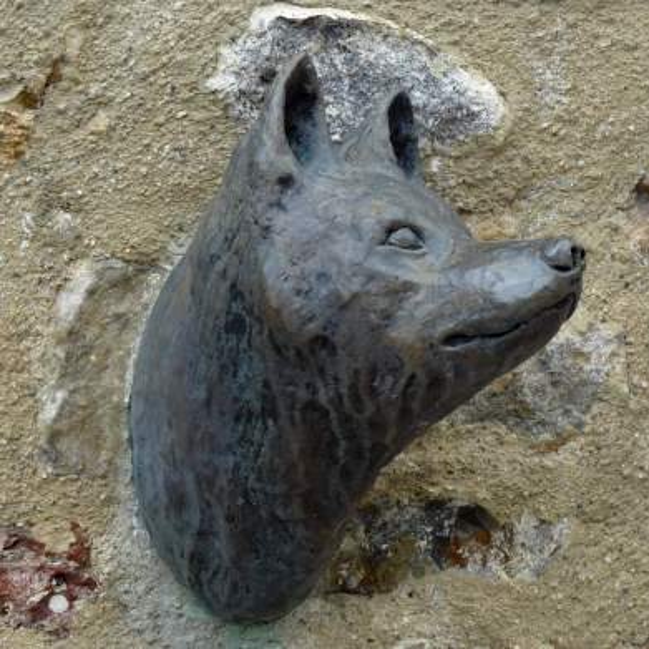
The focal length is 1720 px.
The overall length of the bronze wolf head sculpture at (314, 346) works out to 0.270 meters.
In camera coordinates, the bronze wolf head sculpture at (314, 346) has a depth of 0.852 meters.
